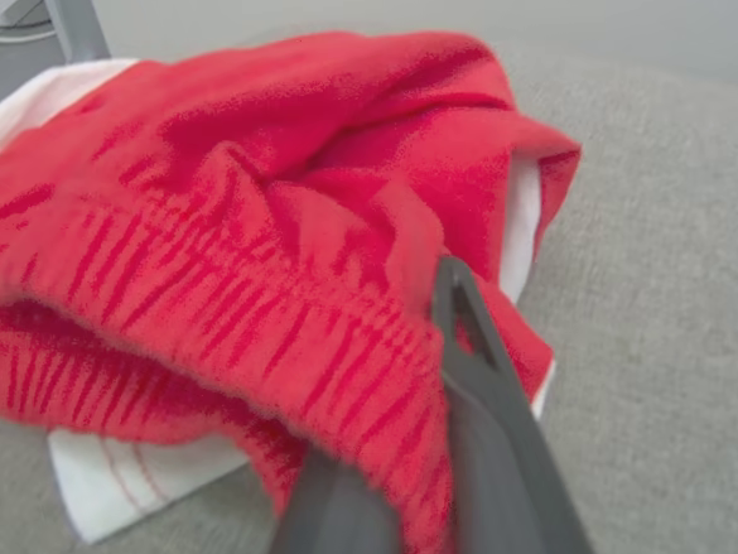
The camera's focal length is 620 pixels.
### depth of point (133,24)
Report lengths in centimetres. Reply in plain English.
As far as I can tell, point (133,24) is 82 cm from the camera.

### What's the depth to point (449,62) (centimetres)? Reply in plain English.
The image puts point (449,62) at a depth of 17 cm.

### Point (720,88) closer than 20 cm to the lens?
no

### What's the range from the camera to point (688,215) (centimetres)? Reply in plain English.
The depth of point (688,215) is 20 cm.

### Tell me the distance from the viewpoint to point (609,477). Report lengths in centimetres. Reply in plain English.
In camera coordinates, point (609,477) has a depth of 14 cm.

### Which one is closer up, point (247,496) or point (535,59)? Reply in plain English.
Looking at point (247,496) and point (535,59), what sits nearer the lens is point (247,496).

